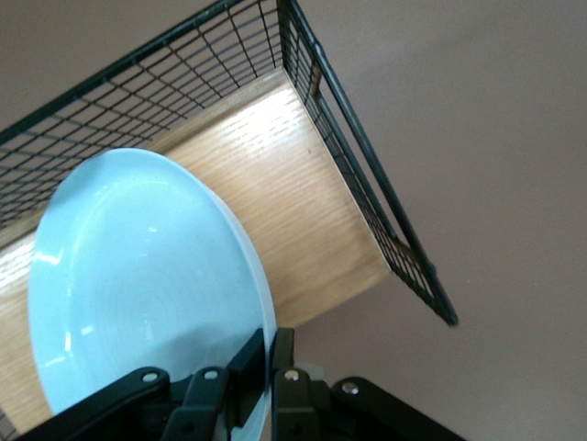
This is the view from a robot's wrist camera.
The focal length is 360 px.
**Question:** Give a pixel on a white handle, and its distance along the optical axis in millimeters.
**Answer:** I can't see the white handle here.

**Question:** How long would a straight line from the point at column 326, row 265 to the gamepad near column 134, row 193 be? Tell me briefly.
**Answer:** I can't tell, because I don't see any gamepad.

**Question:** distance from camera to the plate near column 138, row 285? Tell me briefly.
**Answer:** About 195 mm from the camera.

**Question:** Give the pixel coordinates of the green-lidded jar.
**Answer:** I don't see any green-lidded jar in this image.

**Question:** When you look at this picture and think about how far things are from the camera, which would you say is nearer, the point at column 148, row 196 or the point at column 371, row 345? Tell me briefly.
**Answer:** The nearer one is the point at column 148, row 196.

